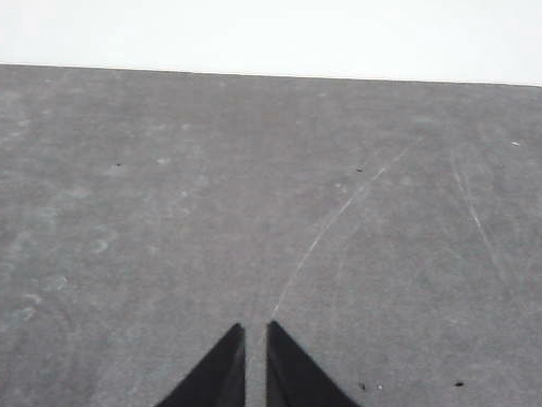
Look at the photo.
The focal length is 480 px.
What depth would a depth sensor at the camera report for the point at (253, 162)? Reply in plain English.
46.8 cm from the camera.
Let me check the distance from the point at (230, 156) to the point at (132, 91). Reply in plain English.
Close to 20.8 cm.
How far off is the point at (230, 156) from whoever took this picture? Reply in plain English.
Depth: 47.6 cm.
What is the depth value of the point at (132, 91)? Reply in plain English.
Its depth is about 60.6 cm.
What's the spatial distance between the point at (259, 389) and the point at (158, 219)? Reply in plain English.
Looks like 17.0 cm.
